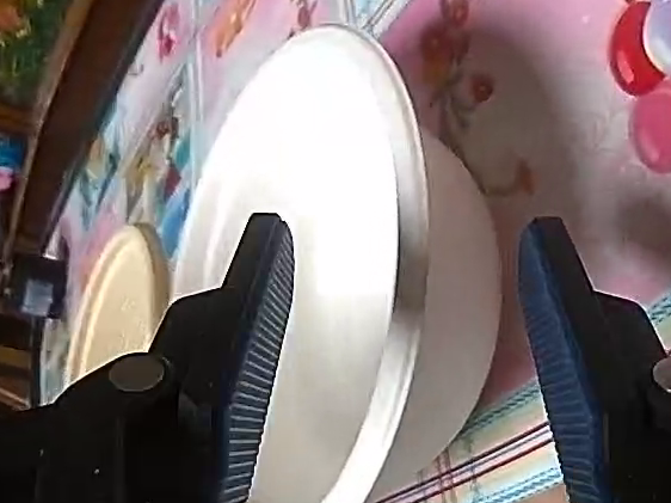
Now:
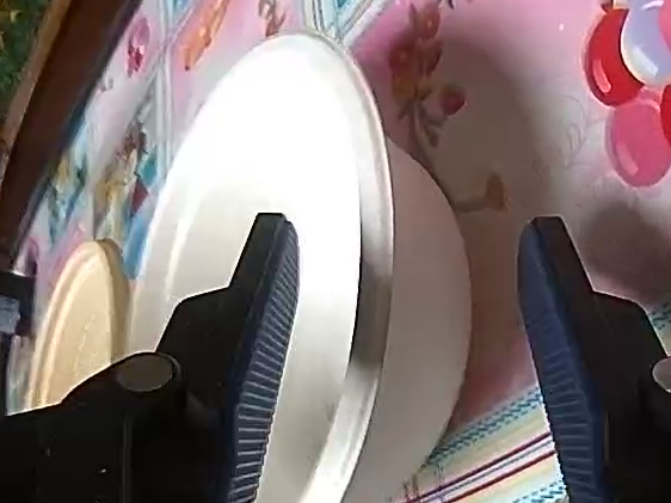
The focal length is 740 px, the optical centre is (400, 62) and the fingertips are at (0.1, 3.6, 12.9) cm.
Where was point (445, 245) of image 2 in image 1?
[476, 228]
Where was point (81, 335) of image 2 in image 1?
[118, 316]
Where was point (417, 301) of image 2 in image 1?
[448, 282]
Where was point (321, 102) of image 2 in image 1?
[354, 91]
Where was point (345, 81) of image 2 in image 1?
[377, 71]
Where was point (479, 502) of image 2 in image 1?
[508, 474]
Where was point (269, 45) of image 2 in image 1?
[299, 39]
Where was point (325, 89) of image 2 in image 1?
[358, 78]
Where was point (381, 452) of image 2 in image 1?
[417, 423]
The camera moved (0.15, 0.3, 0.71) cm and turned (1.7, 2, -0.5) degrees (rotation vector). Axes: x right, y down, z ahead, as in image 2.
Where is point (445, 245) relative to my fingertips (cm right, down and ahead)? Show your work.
In image 1: (476, 228)
Lens distortion: small
Corrected for the turn = (476, 228) rotated by (-1.7, -2, 0.5) degrees = (449, 251)
Shift in y = 251 − 245 = 6 px, too small to triangulate
Depth ≈ 15.2 cm
Right of the camera = (x − centre x) × depth / focal length = (445 − 400) × 15.2 / 740 = 0.9 cm
Down from the camera = (y − centre y) × depth / focal length = (245 − 62) × 15.2 / 740 = 3.8 cm
Offset = (right, down, depth) − fingertips = (0.9, 3.8, 15.2) − (0.1, 3.6, 12.9) = (0.8, 0.2, 2.3) cm
Would closing now pinch that exact spot? no
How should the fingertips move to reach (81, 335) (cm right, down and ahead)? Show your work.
In image 1: (118, 316)
Lens distortion: too large to triangulate
Depth ≈ 29.1 cm
Right of the camera ≈ -14.2 cm
Down from the camera ≈ 12.1 cm
Offset = (right, down, depth) − fingertips = (-14.2, 12.1, 29.1) − (0.1, 3.6, 12.9) = (-14.3, 8.5, 16.2) cm
Would closing now pinch that exact spot? no
